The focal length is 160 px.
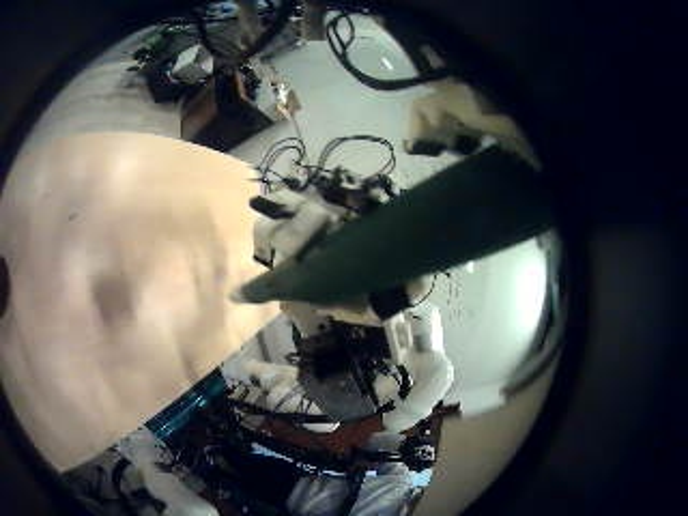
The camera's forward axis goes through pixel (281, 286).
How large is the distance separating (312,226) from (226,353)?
549mm

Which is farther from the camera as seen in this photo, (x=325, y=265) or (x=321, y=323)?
(x=321, y=323)

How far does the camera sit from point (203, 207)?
454 millimetres

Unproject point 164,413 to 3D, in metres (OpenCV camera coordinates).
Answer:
(-0.336, 0.373, 0.317)

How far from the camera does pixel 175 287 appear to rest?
1.241 feet

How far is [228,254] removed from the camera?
0.549 m

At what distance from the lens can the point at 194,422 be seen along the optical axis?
0.398 meters

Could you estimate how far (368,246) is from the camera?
0.049 metres

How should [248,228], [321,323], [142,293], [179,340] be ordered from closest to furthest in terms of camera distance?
[321,323], [142,293], [179,340], [248,228]

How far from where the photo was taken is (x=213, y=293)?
0.488 meters

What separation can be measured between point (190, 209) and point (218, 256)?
0.571ft

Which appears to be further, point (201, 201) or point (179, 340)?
point (201, 201)

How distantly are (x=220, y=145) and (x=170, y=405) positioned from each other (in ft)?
5.697

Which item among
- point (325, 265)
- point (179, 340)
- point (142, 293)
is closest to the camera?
point (325, 265)

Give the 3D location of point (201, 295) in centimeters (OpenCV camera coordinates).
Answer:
(-23.4, 2.9, 44.7)

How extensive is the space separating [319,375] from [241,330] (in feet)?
1.733

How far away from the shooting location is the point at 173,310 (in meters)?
0.368

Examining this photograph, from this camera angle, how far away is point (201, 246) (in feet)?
1.483

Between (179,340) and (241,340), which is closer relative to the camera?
(179,340)

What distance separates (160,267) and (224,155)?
0.519 meters

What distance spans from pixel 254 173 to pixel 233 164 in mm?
156

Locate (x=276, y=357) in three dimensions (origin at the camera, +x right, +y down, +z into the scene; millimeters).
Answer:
(-42, 792, 1673)

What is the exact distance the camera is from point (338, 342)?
106mm
